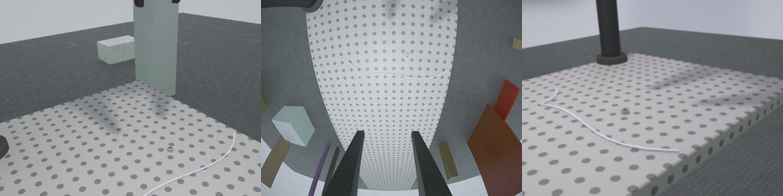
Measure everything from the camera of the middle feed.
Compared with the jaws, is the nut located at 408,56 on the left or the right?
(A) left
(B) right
(B)

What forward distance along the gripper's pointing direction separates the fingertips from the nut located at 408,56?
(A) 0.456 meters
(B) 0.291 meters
(B)

